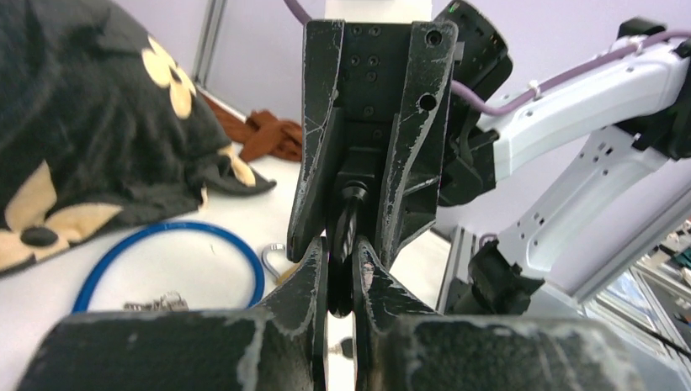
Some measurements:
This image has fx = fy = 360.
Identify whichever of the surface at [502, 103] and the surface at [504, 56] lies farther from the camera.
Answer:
The surface at [502, 103].
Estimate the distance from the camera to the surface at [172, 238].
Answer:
45.8 cm.
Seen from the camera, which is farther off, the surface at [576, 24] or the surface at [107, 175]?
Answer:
The surface at [576, 24].
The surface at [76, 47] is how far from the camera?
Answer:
36.9 cm.
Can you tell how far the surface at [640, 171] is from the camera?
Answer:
37.8 cm.
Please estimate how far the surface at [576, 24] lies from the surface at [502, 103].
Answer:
43.7 cm.
